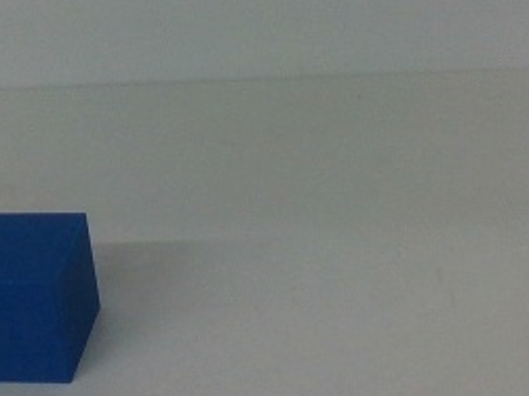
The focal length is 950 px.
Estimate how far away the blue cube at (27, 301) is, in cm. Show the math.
Physical span ≈ 7.0 cm
Edges: (27, 213), (27, 382)
Span in the image = 382 − 213 = 169 px
Depth = focal length × physical span / span in the image = 950 × 7.0 / 169 = 39.3 cm
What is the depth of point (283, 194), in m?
0.518
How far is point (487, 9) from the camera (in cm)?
62.6
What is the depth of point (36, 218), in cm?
41.6
